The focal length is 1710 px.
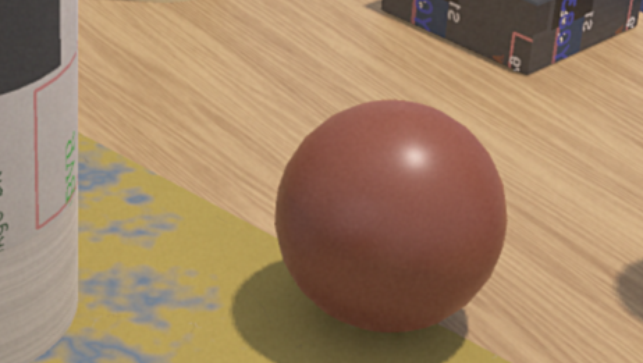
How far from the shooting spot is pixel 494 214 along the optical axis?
472mm

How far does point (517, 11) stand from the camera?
647mm

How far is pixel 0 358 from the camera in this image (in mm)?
465

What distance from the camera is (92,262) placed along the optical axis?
0.520m

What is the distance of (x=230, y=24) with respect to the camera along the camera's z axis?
677 mm

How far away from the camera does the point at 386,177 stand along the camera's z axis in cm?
45.8

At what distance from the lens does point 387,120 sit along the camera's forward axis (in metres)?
0.470
